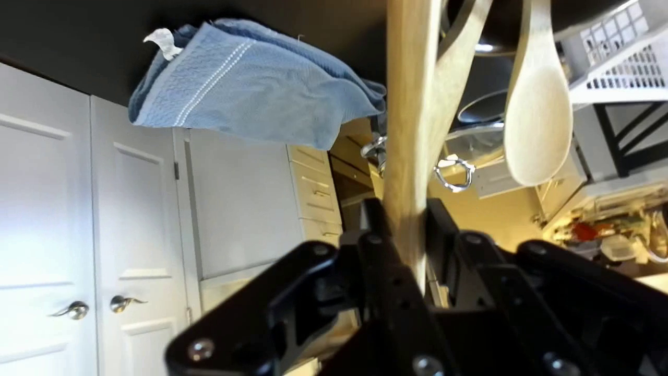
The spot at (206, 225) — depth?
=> 2.13 meters
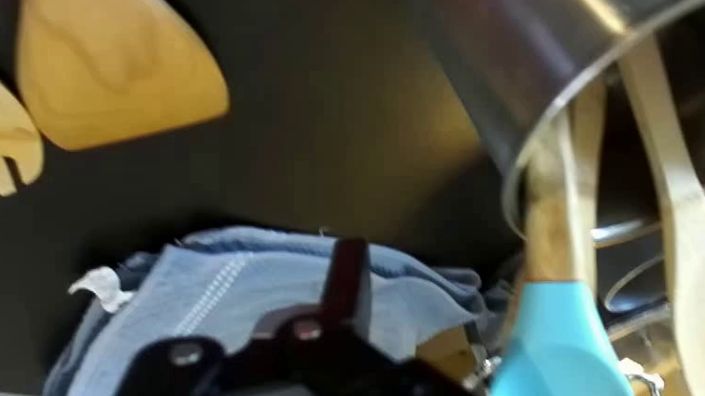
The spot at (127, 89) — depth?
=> 0.36 meters
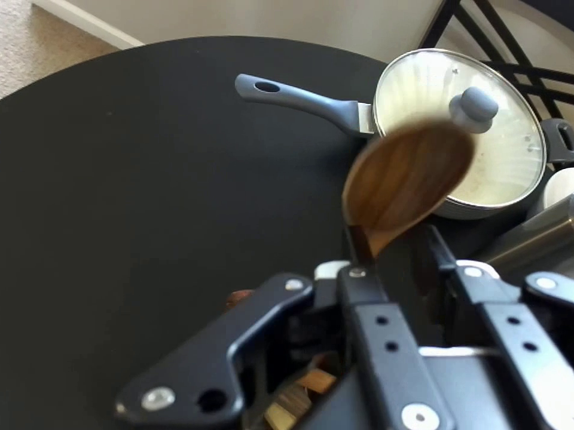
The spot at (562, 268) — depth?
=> 0.45 meters
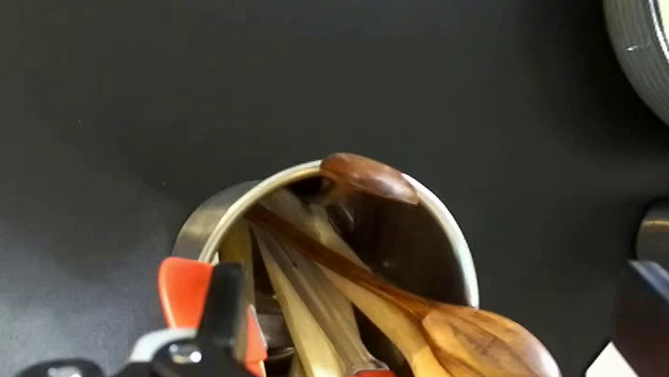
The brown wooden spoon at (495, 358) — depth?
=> 0.31 meters
